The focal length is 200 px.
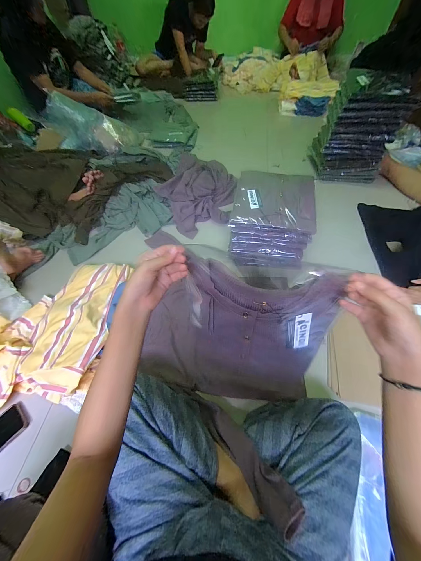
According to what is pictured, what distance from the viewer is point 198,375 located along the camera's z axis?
59.6 centimetres

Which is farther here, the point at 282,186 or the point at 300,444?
the point at 282,186

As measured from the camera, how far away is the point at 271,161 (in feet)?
4.057

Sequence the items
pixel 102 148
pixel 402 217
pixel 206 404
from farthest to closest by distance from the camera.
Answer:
1. pixel 102 148
2. pixel 402 217
3. pixel 206 404

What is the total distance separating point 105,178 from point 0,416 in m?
0.933

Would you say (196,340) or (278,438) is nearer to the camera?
(278,438)

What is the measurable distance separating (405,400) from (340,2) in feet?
9.560

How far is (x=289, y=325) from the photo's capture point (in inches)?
13.10

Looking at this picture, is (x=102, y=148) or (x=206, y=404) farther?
(x=102, y=148)

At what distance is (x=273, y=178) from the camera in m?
0.736

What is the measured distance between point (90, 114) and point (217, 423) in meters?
1.629

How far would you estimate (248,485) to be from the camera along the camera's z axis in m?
0.405

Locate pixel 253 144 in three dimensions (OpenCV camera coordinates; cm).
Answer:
(28.6, -90.5, 135.6)

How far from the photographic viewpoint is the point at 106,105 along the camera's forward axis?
4.805ft

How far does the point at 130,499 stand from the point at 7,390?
1.510 feet

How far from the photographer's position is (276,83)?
5.942ft

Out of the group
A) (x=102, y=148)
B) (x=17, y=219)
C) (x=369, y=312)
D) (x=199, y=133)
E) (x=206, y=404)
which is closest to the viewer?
(x=369, y=312)

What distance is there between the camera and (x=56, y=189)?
0.953 m

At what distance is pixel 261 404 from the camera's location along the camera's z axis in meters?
0.543

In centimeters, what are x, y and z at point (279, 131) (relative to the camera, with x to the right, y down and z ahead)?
(48.2, -103.6, 141.6)

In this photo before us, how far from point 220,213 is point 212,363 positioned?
66.2cm

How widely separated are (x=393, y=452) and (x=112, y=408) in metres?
0.347

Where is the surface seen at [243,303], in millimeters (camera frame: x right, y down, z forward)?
(51, 36, 317)
